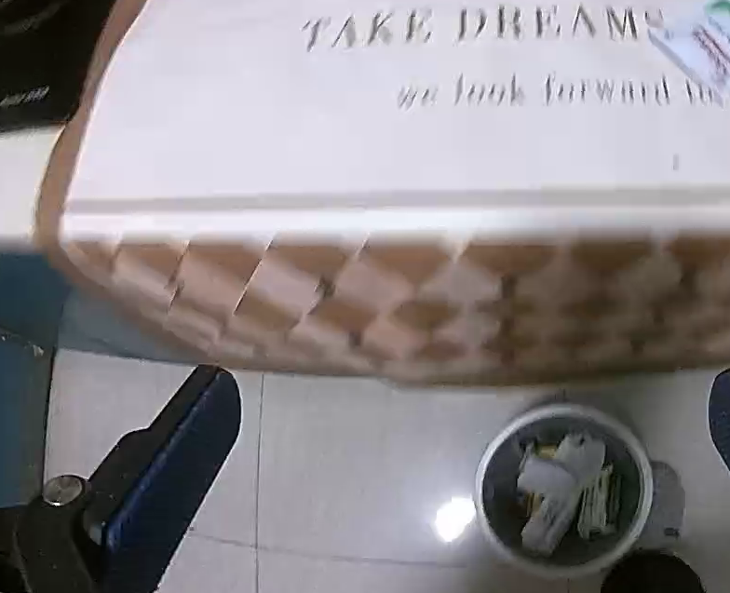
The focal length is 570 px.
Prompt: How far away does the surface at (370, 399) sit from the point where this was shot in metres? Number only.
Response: 1.068

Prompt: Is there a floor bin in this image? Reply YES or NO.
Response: YES.

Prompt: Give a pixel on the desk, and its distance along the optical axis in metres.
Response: (372, 148), 0.335 m

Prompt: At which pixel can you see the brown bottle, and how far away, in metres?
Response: Brown bottle not found.

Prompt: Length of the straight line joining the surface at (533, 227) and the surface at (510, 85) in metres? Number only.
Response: 0.097

